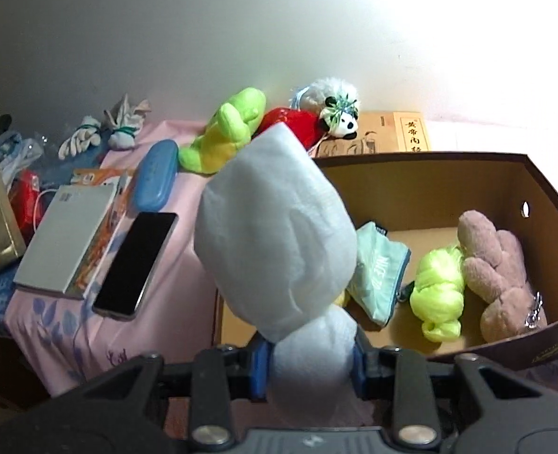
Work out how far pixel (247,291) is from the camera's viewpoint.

approximately 5in

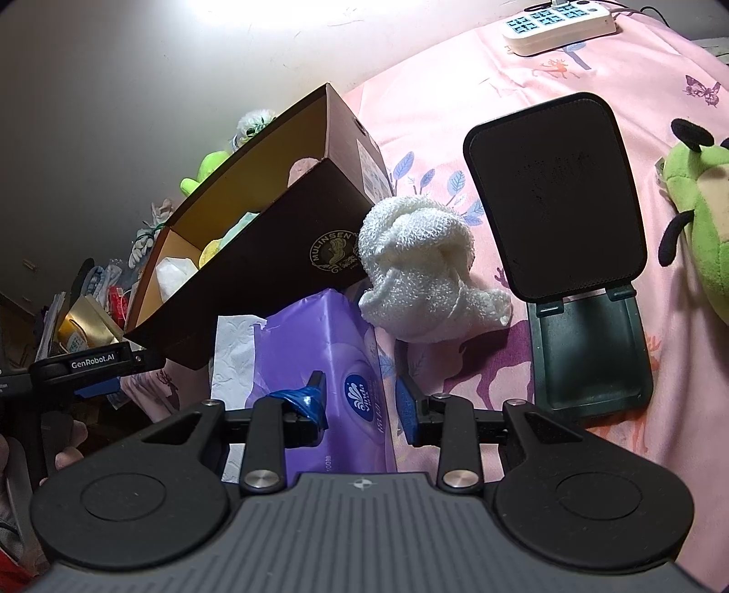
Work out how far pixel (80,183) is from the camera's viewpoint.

approximately 29in

